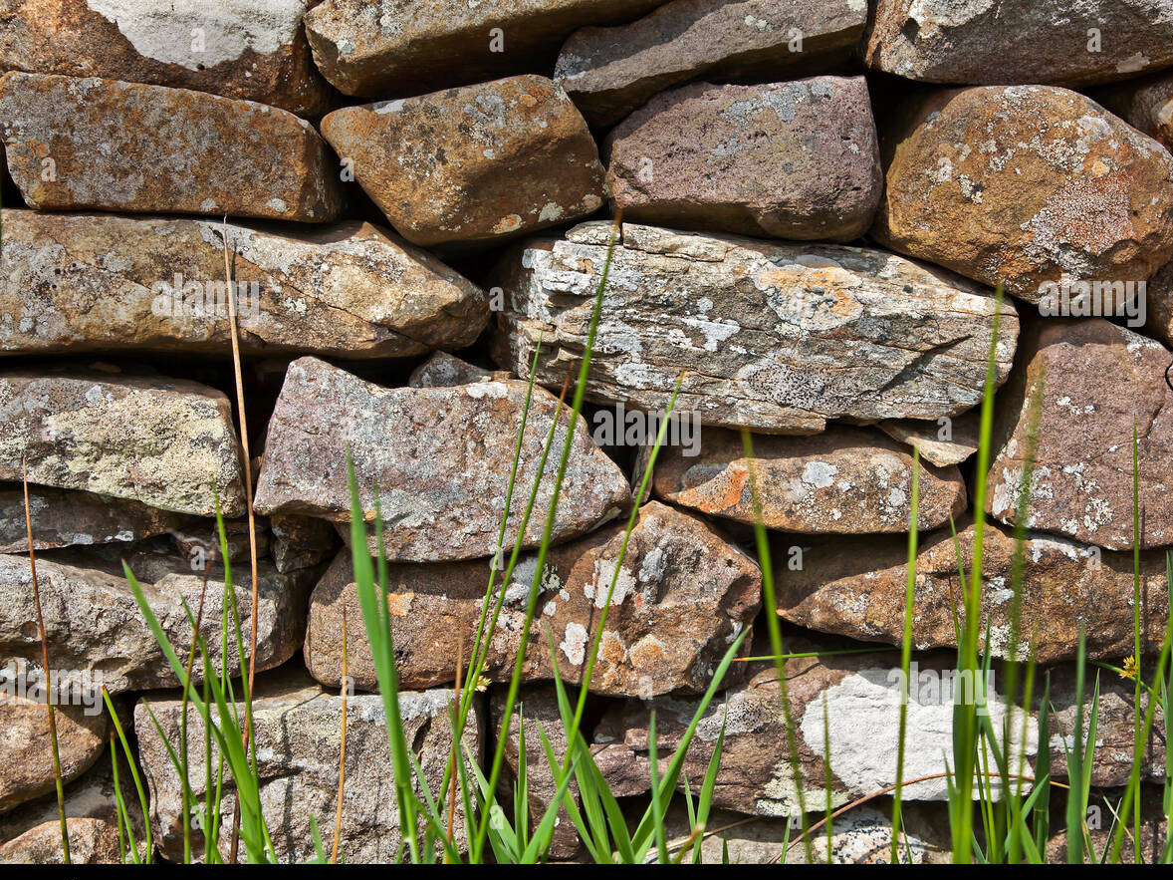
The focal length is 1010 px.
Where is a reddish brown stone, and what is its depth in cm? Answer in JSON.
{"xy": [474, 159], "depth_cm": 79.4}
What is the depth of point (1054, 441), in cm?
83.6
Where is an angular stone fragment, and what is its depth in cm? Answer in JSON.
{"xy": [752, 328], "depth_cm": 82.4}
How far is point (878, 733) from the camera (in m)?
0.878
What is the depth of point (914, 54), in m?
0.805
